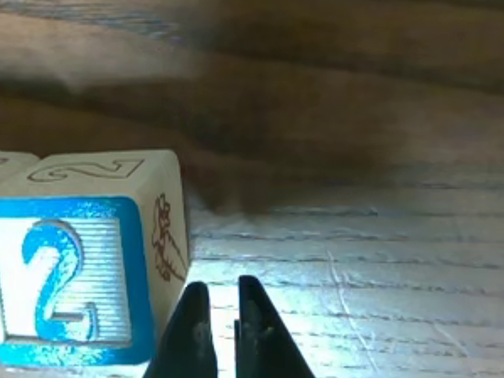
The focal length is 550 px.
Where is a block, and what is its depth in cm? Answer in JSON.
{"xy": [81, 238], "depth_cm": 8.7}
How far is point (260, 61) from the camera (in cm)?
10.8
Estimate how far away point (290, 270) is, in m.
0.115
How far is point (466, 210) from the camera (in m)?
0.107
